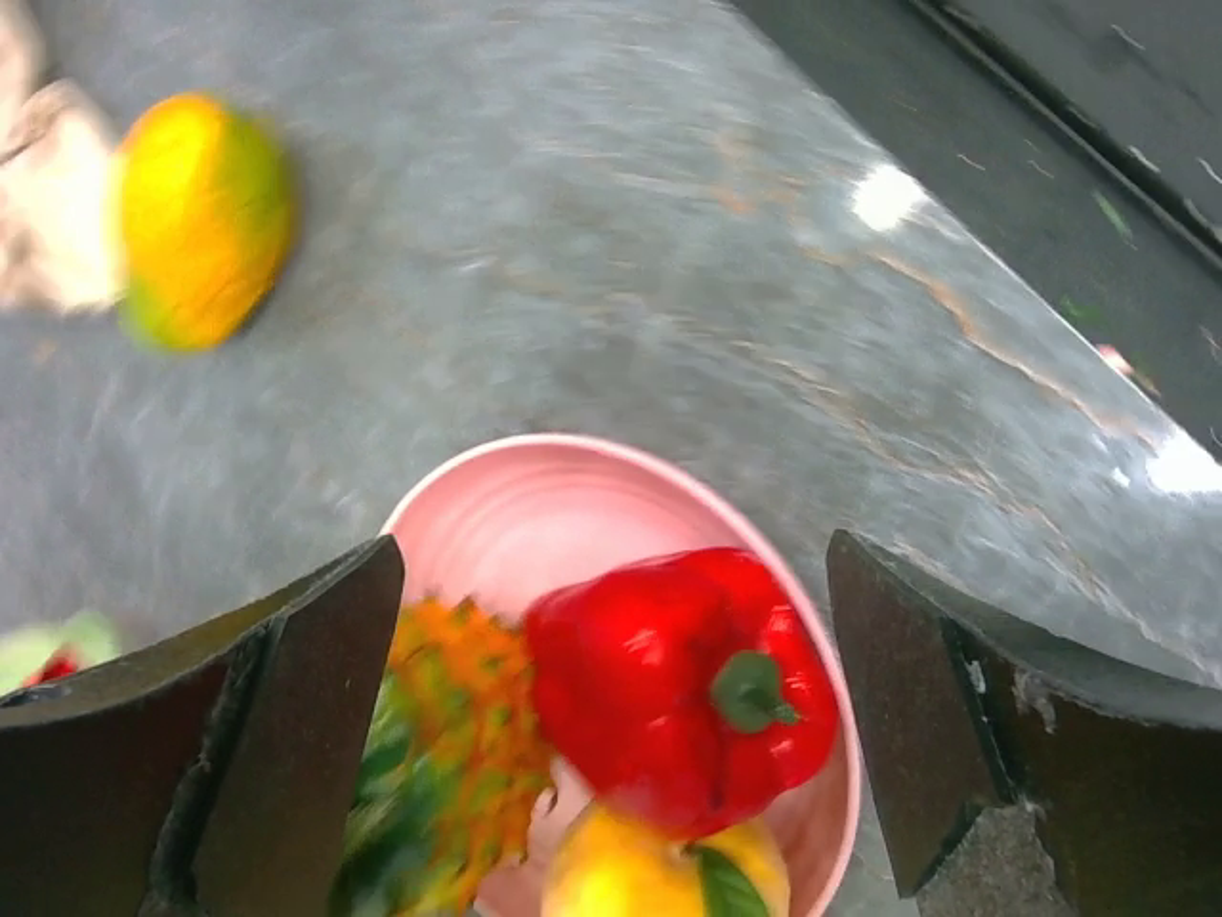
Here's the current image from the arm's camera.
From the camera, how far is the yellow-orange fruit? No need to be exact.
204 millimeters
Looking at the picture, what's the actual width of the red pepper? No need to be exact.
83 millimeters
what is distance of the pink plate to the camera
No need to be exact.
284 millimeters
